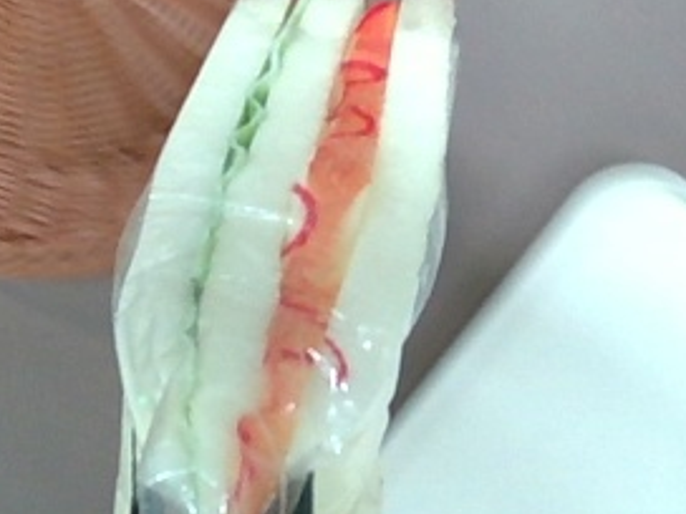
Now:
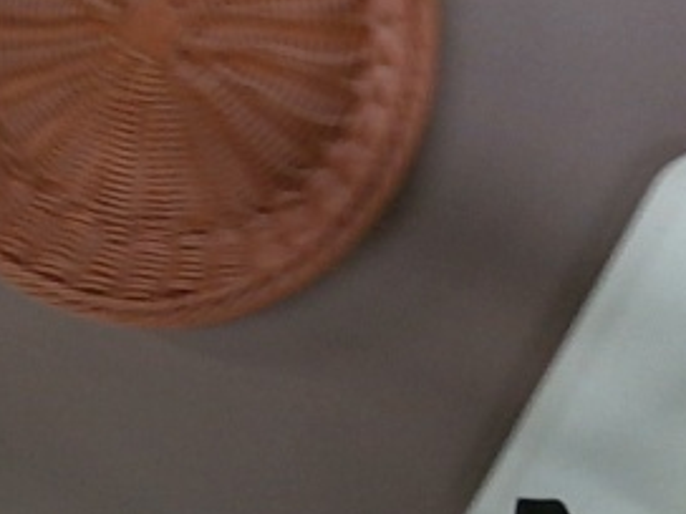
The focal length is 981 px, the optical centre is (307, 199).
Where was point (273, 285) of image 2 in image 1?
hidden
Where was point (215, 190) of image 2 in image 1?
[83, 121]
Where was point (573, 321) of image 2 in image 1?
[462, 330]
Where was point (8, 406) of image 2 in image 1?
out of view
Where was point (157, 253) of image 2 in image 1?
[1, 184]
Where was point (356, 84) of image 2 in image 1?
hidden
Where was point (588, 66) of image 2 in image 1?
[529, 54]
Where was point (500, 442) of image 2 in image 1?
hidden
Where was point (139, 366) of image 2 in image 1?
out of view
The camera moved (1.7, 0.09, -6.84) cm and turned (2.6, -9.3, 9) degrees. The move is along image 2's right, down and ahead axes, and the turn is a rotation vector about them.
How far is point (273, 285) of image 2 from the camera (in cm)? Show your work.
Match in image 1: hidden, so can't triangulate
Depth by eye ≈ 47.0 cm
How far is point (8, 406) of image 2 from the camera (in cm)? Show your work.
Match in image 1: out of view, so can't triangulate
Depth by eye ≈ 57.9 cm
